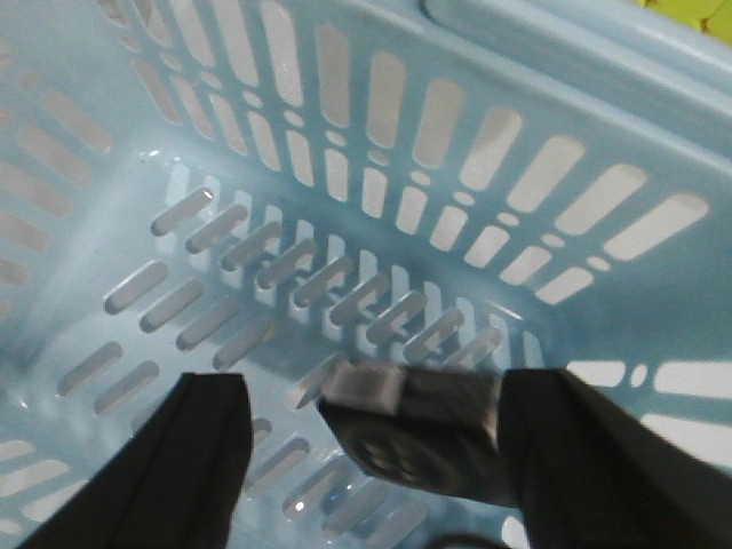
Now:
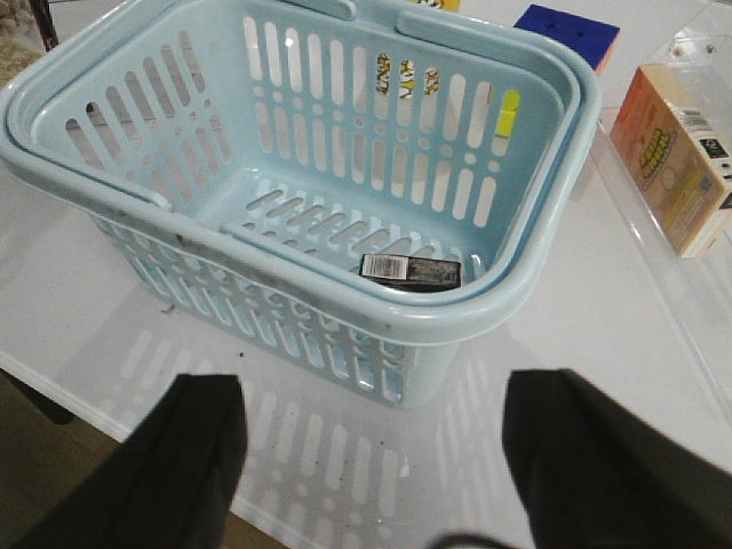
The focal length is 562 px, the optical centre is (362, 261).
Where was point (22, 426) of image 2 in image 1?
out of view
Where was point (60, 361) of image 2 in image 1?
out of view
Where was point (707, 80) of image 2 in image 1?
out of view
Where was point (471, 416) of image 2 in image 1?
out of view
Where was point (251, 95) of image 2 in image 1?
[118, 51]
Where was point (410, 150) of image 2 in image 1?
[434, 197]
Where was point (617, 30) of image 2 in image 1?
out of view
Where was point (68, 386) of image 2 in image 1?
out of view
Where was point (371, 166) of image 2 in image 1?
[359, 188]
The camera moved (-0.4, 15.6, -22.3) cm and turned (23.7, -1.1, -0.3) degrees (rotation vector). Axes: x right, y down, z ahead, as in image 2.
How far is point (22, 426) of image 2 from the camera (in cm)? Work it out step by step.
Same point in image 1: out of view, so can't triangulate
Depth ≈ 117.8 cm
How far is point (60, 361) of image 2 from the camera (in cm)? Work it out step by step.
Same point in image 1: out of view, so can't triangulate
Depth ≈ 43.4 cm
